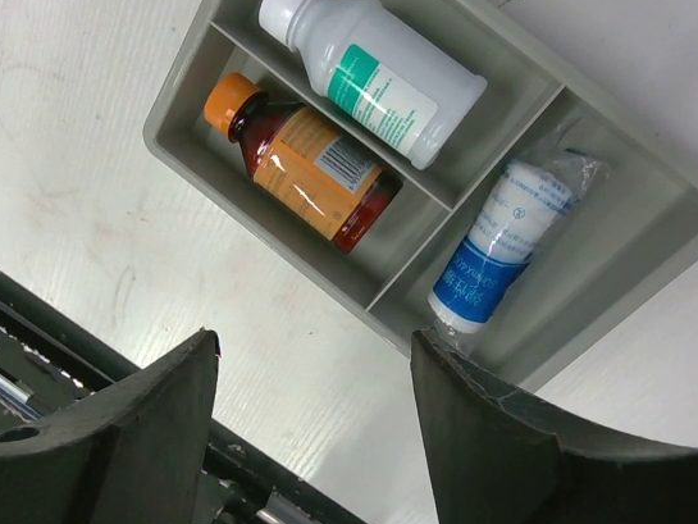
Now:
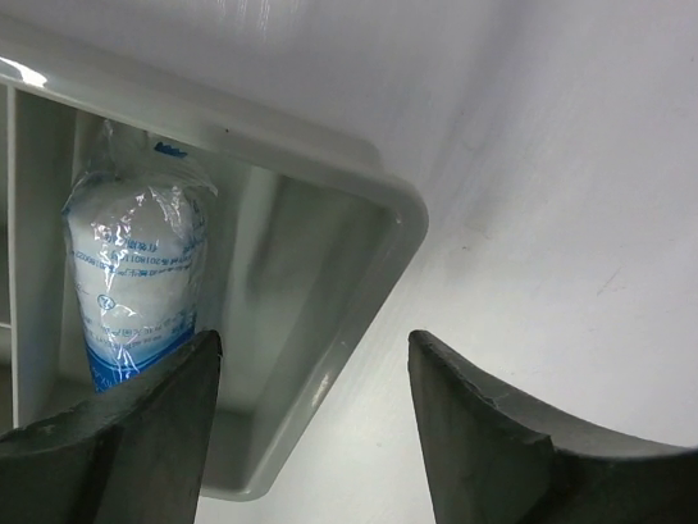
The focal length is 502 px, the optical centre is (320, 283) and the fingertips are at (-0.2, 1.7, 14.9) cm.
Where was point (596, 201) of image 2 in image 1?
out of view
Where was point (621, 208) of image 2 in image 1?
out of view
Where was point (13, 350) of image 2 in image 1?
[440, 226]
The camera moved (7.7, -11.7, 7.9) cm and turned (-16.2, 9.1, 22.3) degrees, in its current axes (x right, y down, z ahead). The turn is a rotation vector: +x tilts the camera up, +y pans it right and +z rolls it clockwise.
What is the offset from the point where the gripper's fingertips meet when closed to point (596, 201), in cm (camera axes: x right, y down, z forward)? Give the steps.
Match in image 1: out of view, so can't triangulate
Depth by eye ≈ 14.9 cm
Right of the camera = (x - centre x) × depth / focal length = (596 - 320) × 14.9 / 502 = 8.2 cm
Down from the camera = (y - centre y) × depth / focal length = (201 - 283) × 14.9 / 502 = -2.4 cm
Offset = (right, down, depth) - fingertips = (8.2, -2.4, 14.9) - (-0.2, 1.7, 14.9) = (8.4, -4.1, 0.0) cm
Is that point where the fingertips would close? no
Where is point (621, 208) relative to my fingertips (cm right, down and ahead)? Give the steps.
Match in image 1: out of view, so can't triangulate
Depth by eye ≈ 15.0 cm
Right of the camera = (x - centre x) × depth / focal length = (621 - 320) × 15.0 / 502 = 9.0 cm
Down from the camera = (y - centre y) × depth / focal length = (208 - 283) × 15.0 / 502 = -2.2 cm
Offset = (right, down, depth) - fingertips = (9.0, -2.2, 15.0) - (-0.2, 1.7, 14.9) = (9.2, -3.9, 0.1) cm
Is that point where the fingertips would close? no
